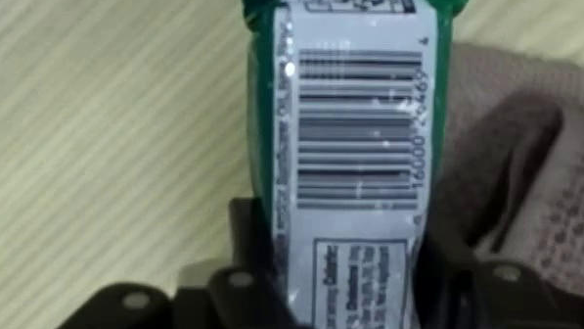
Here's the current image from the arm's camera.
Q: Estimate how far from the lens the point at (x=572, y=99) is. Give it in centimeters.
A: roughly 23.8 cm
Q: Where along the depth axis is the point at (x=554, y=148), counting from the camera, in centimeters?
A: roughly 21.7 cm
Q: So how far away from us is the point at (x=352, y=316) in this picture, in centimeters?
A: roughly 15.4 cm
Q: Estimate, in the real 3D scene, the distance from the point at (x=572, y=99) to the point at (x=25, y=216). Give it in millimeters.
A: roughly 176 mm
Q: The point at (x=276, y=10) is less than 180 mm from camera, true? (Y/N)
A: Y
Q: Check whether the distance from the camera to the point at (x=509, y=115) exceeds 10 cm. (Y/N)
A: Y
